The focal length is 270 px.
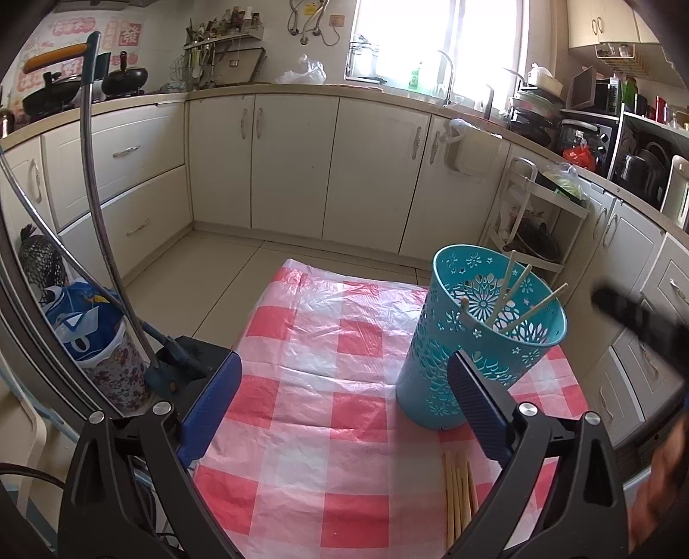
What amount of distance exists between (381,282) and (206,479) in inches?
14.64

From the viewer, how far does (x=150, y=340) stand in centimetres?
71.4

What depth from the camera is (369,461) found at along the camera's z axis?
0.667 ft

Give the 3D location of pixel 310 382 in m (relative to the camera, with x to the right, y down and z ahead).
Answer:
(-0.034, 0.110, 0.266)

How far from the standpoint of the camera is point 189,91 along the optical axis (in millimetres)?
1102

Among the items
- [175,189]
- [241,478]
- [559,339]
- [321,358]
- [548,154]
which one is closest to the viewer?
[559,339]

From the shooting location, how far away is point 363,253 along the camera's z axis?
4.230ft

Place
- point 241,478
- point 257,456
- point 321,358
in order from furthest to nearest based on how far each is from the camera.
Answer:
point 321,358 → point 257,456 → point 241,478

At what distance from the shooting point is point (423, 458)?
8.19 inches

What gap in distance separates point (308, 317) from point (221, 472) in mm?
219

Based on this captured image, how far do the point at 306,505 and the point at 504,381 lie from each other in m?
0.189

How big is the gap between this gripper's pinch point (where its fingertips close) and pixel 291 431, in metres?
0.147

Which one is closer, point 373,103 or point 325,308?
point 325,308

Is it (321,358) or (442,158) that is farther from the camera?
(442,158)

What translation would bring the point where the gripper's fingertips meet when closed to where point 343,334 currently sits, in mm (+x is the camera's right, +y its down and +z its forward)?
(1, 34, 199)

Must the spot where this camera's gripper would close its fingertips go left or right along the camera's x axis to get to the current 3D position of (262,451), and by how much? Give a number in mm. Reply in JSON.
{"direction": "left", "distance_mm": 71}

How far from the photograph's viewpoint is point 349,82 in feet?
4.090

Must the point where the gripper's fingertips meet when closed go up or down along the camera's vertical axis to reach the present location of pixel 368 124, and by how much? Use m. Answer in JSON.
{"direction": "up", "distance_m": 0.655}

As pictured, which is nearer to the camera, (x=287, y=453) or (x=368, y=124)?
(x=287, y=453)

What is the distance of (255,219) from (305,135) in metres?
0.490

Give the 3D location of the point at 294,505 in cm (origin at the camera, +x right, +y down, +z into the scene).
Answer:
(-4.0, 18.7, 15.7)

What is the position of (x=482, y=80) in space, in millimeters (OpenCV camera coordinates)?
(871, -1239, 1121)

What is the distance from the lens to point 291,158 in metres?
1.049

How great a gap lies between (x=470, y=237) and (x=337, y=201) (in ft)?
2.099

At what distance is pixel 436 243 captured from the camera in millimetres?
1187

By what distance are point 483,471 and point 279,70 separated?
1.846 m

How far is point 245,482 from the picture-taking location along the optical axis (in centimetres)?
16.5
